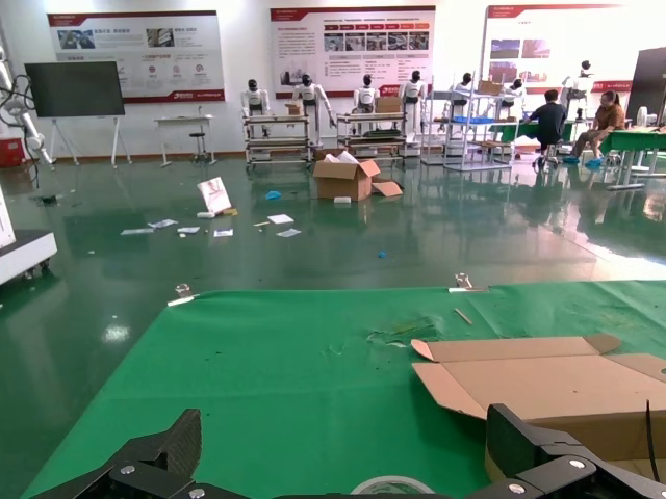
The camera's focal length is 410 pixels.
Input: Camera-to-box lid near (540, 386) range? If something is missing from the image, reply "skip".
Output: 0.50 metres
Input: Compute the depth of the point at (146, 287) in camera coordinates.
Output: 2.40 metres
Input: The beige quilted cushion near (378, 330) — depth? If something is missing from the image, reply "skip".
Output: skip
